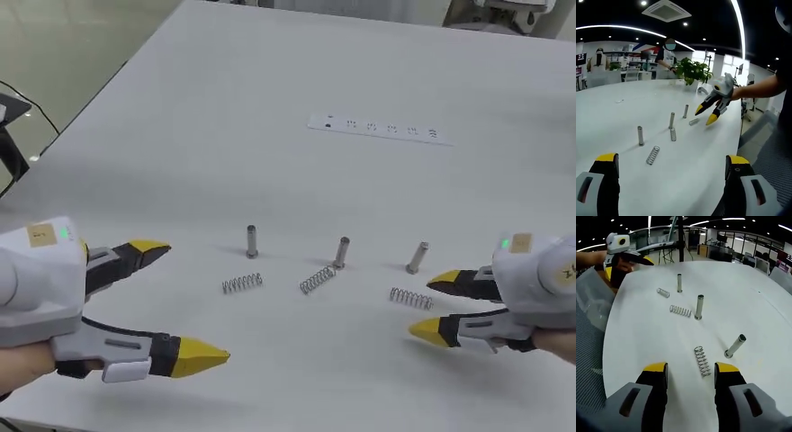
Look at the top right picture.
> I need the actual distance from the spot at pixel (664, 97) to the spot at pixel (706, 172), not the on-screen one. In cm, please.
Approximately 51.5 cm.
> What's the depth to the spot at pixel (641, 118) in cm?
Approximately 33.8 cm.
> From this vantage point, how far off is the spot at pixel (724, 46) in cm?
Approximately 379.8 cm.
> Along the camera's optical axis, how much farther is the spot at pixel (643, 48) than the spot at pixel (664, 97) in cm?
Approximately 349.9 cm.
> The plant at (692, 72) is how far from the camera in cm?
Approximately 85.4 cm.
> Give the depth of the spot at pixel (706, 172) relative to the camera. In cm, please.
Approximately 17.8 cm.
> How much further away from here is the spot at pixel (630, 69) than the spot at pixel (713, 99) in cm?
Approximately 205.4 cm.
